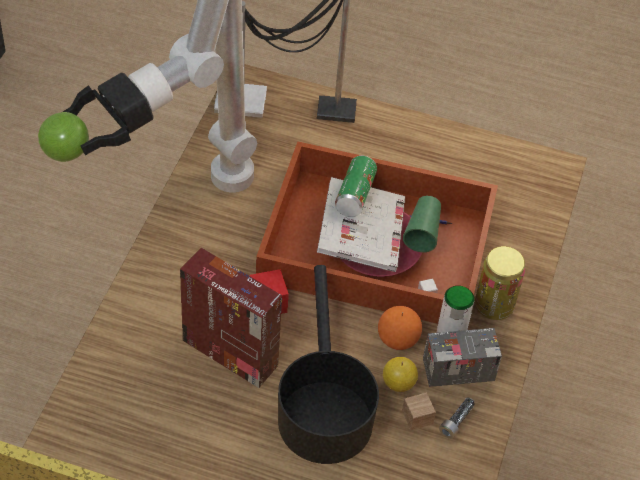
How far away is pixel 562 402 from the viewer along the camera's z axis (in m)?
3.23

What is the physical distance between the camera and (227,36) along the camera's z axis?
7.747 ft

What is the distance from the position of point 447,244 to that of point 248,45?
1.51 meters

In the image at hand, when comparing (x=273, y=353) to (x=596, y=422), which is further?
(x=596, y=422)

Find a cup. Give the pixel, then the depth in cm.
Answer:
[423, 225], 252.4 cm

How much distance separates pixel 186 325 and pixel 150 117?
376 mm

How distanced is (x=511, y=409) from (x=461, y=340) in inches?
5.98

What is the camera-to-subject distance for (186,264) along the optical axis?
228.6 centimetres

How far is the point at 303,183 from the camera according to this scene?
2.69 metres

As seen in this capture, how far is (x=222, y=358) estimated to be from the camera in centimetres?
239.8

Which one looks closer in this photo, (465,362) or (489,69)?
(465,362)

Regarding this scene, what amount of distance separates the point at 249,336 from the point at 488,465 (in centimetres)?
46.4

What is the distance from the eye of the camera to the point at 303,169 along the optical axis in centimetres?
270.8

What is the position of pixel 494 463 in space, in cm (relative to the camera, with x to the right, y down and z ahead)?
(29.8, 38.2, 232.2)

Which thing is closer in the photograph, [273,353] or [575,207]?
[273,353]

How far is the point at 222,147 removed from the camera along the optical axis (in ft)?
8.50

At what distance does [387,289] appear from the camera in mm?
2459

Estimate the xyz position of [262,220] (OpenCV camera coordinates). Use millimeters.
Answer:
(-111, -38, 2632)

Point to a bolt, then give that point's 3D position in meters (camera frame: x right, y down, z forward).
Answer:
[456, 419], at (0.236, 0.310, 2.345)
